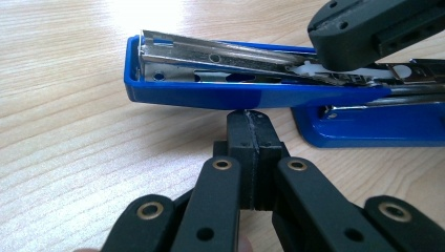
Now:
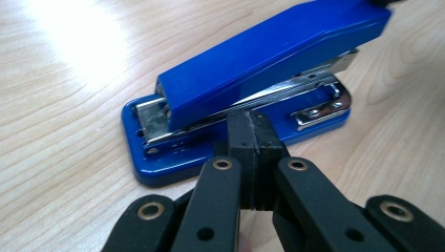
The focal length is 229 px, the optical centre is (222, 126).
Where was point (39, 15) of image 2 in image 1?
out of view
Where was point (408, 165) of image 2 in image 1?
out of view
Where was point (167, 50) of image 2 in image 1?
hidden
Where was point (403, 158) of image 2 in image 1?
out of view
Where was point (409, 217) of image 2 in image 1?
on the gripper
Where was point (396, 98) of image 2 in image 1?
out of view
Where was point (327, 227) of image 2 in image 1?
on the gripper
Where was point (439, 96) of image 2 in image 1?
out of view
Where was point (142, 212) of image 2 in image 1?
on the gripper
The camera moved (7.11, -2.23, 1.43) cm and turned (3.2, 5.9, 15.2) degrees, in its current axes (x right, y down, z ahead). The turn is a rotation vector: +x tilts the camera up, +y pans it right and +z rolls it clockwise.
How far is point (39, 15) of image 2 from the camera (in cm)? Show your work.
Same point in image 1: out of view, so can't triangulate
Depth ≈ 17.4 cm
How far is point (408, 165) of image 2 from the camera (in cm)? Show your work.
Same point in image 1: out of view, so can't triangulate
Depth ≈ 13.3 cm
